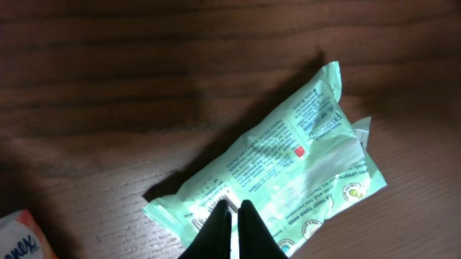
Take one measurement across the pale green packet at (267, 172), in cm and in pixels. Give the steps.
Real size: about 7.0 cm
Endpoints: (240, 137), (314, 231)
Size in the image = sqrt((314 - 240)^2 + (231 - 137)^2) = 120 px
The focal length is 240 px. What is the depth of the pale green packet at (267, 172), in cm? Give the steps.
Depth = focal length * real size / size in the image = 240 * 7.0 / 120 = 14.0 cm
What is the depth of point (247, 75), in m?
0.135
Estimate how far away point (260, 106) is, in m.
0.141
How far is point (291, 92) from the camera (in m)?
0.145
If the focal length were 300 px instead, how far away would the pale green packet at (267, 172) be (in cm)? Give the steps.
Depth = focal length * real size / size in the image = 300 * 7.0 / 120 = 17.5 cm
